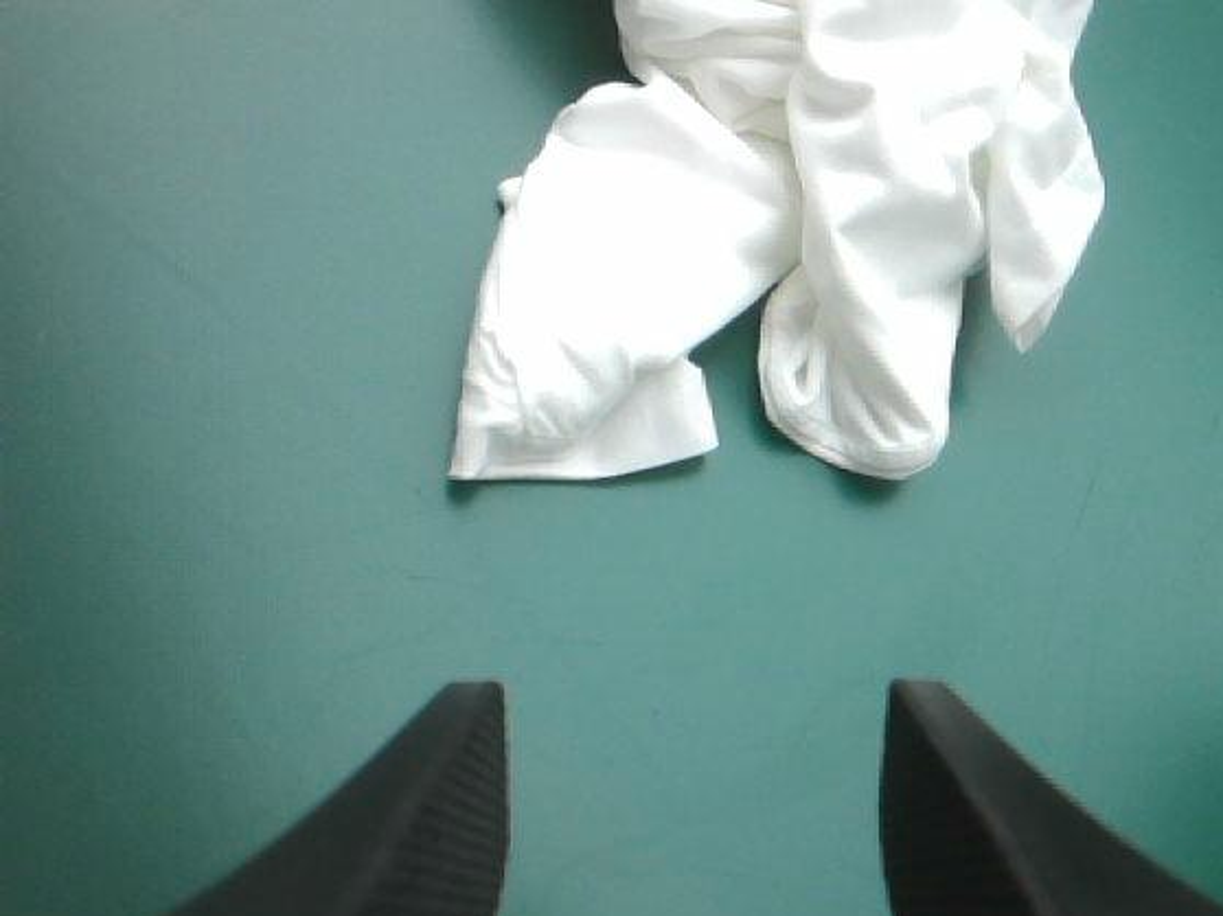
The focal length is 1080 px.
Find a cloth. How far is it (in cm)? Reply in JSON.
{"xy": [849, 152], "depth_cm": 30.4}
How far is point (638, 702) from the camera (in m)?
0.274
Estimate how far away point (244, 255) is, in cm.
29.7
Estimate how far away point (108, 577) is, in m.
0.253
